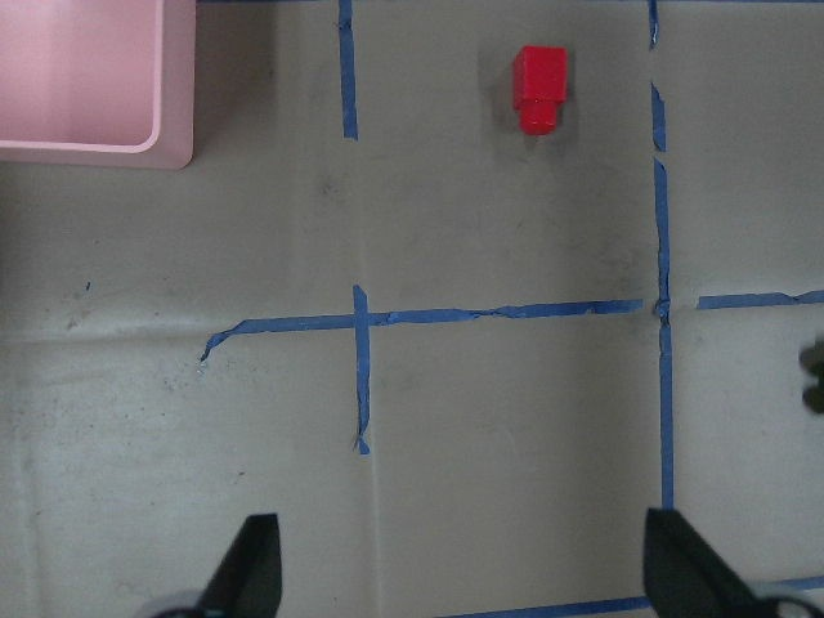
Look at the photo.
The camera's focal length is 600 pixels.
- Still short of the red block at [541, 89] after the jaws advance 40 centimetres straight ahead? Answer in JSON.
- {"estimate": false}
- Sideways and up-down adjustment to point the claw at the red block at [541, 89]? Measure in centimeters. Answer in JSON. Use signs: + is right and up.
- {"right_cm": 7.6, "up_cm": 18.2}
